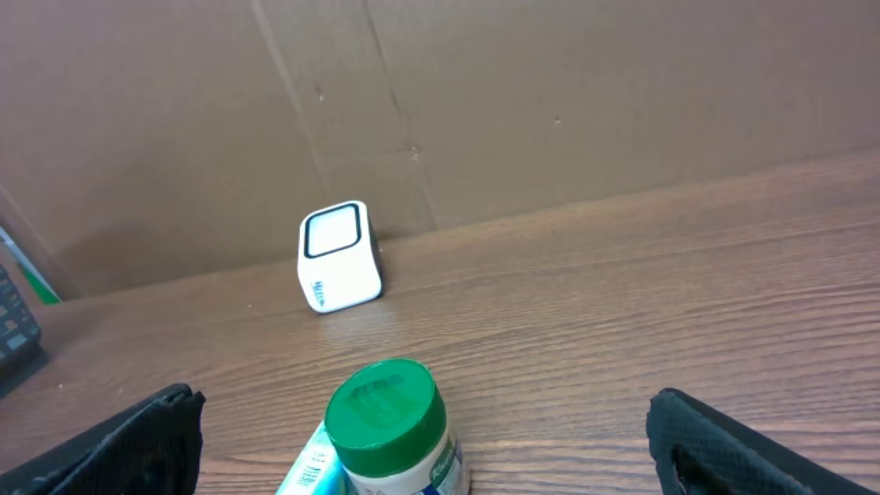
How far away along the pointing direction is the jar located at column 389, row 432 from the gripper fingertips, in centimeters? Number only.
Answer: 9.6
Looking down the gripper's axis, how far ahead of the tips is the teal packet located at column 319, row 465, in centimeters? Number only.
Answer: 11.5
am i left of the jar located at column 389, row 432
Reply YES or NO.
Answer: NO
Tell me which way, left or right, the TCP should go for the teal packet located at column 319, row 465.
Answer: left
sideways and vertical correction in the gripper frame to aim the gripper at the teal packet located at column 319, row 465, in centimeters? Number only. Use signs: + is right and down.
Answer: -7.0, 15.9
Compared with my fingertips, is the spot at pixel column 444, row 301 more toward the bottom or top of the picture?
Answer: top
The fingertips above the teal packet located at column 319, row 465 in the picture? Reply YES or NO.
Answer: YES
